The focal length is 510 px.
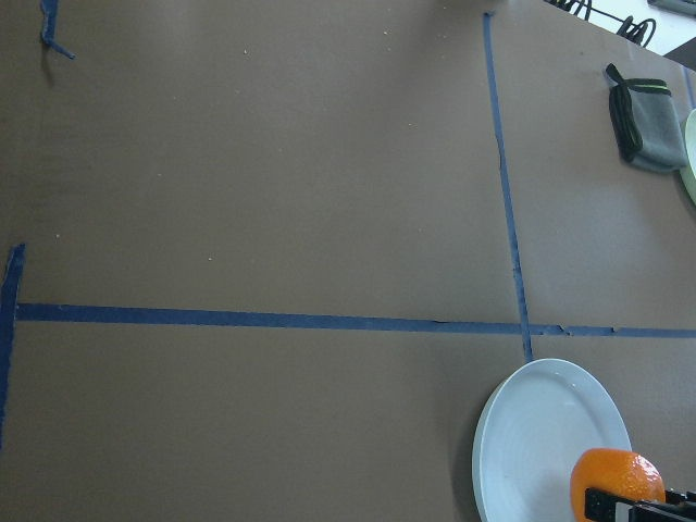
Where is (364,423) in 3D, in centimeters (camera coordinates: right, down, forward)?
(1.2, 11.8, 37.4)

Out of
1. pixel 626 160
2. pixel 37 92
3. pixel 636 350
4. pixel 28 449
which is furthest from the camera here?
pixel 626 160

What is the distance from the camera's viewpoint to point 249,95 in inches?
15.56

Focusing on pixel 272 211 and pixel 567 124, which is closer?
pixel 272 211

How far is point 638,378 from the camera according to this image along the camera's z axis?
533 mm

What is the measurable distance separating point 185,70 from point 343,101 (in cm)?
13.2

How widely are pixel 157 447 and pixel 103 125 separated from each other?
211 millimetres

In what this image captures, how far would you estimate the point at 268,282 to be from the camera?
36.5cm

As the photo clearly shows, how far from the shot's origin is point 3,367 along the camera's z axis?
28.0 centimetres

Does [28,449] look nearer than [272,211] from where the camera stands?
Yes

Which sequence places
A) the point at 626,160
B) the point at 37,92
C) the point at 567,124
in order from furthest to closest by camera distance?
1. the point at 626,160
2. the point at 567,124
3. the point at 37,92

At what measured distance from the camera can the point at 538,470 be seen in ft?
1.433

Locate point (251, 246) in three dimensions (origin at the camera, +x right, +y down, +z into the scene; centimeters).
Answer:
(-7.0, -1.3, 36.6)

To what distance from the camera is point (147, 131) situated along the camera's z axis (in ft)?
1.149

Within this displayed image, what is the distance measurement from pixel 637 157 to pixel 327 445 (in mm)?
527

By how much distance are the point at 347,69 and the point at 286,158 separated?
114mm

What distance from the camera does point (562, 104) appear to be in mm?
587

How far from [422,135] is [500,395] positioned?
243mm

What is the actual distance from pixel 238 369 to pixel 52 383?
108 mm

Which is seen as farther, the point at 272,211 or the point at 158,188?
the point at 272,211

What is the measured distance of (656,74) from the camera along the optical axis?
2.337ft

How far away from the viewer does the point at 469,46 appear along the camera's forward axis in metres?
0.534

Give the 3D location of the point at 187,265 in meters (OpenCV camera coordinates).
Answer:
(-0.108, 0.001, 0.341)
